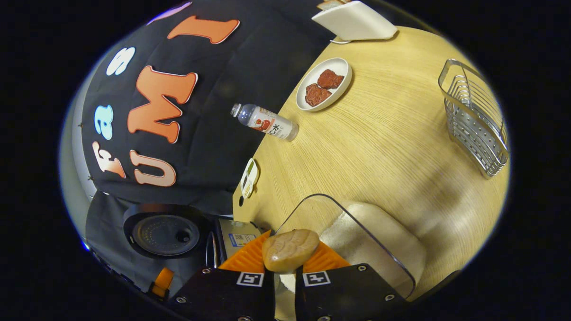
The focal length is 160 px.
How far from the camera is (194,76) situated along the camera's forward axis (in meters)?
0.42

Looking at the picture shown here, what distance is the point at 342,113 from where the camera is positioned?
0.964 feet

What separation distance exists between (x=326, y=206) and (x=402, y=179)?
141mm

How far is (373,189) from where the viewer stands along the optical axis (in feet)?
0.63

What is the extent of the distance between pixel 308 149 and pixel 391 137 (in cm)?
20.3

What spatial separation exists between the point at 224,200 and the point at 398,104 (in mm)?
1112

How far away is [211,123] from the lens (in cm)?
59.4

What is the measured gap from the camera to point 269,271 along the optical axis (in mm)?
76

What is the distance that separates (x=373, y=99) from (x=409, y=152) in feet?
0.44

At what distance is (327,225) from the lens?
0.748 feet

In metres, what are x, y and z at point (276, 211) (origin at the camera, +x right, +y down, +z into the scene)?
(-0.025, 0.157, 0.393)

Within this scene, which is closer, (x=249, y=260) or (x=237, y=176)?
(x=249, y=260)

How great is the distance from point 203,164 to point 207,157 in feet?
0.20

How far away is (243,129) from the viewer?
2.181ft

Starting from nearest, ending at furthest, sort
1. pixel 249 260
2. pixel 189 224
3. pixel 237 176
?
pixel 249 260 < pixel 189 224 < pixel 237 176

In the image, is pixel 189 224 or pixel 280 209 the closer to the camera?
pixel 189 224

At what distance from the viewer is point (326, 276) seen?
6.1 centimetres

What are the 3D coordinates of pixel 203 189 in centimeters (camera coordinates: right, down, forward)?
(-52.2, 20.3, 85.1)

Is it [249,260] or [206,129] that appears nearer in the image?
[249,260]

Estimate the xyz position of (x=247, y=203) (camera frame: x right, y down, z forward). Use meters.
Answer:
(-0.159, 0.205, 0.606)

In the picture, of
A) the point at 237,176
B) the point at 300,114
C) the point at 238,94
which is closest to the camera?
the point at 300,114

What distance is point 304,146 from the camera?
1.240 ft

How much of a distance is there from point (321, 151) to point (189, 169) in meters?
0.72
